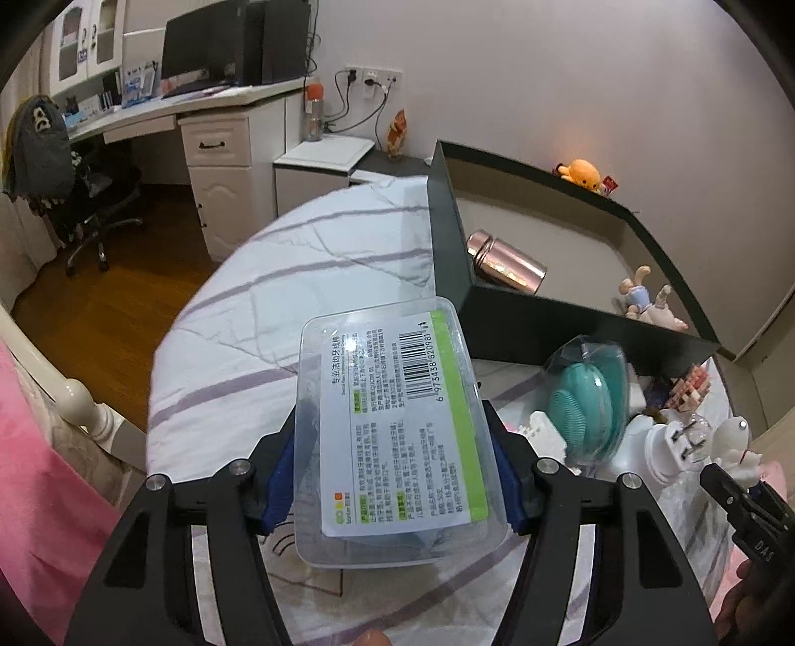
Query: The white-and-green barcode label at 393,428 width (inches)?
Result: Around 1.7 inches, I'd say.
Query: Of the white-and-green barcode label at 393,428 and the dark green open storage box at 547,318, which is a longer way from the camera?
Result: Probably the dark green open storage box.
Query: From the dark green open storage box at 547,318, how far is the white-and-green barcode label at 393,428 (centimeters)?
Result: 10.6 centimeters or so.
